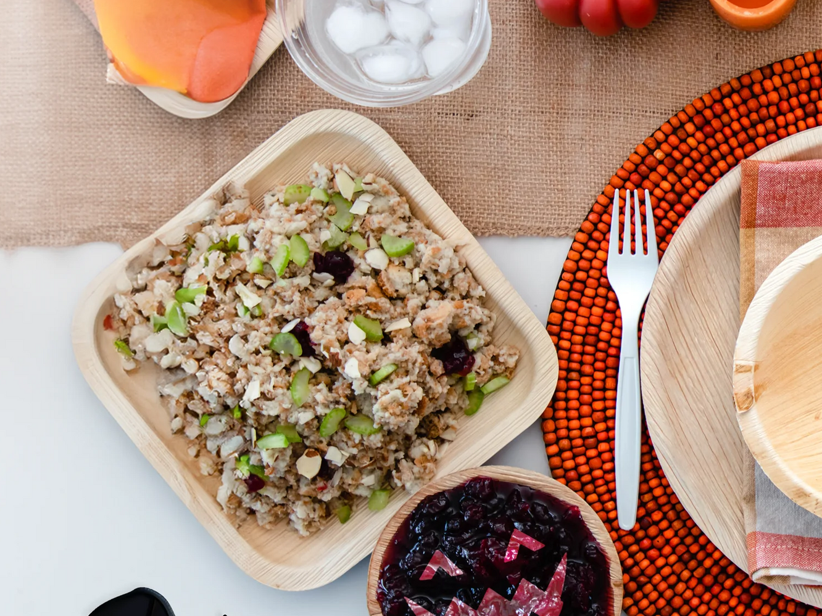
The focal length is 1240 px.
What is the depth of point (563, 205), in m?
0.686
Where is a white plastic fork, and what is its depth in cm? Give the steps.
Position in the image: (627, 364)
Edges: (624, 529), (634, 188)
Size in the image = √((634 − 624)² + (529 − 188)²) = 341 px
Actual size ≈ 18.3 cm
Distance = focal length × actual size ÷ size in the image = 1240 × 18.3 ÷ 341 = 66.5 cm
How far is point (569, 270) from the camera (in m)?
0.677
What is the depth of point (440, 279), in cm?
65.3
